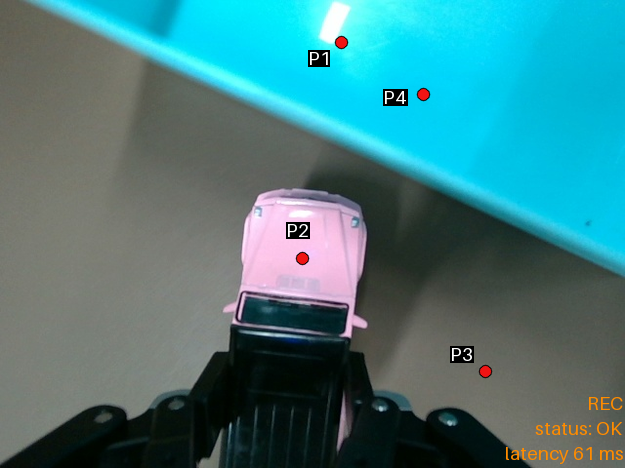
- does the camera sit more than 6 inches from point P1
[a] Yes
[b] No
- [a]
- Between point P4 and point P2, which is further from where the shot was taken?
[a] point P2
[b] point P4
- [b]
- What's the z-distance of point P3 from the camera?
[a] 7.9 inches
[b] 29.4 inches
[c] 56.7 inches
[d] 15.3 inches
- [a]
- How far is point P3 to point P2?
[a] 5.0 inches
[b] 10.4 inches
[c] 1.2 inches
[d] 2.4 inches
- [a]
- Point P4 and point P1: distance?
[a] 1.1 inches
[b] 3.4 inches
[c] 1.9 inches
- [c]
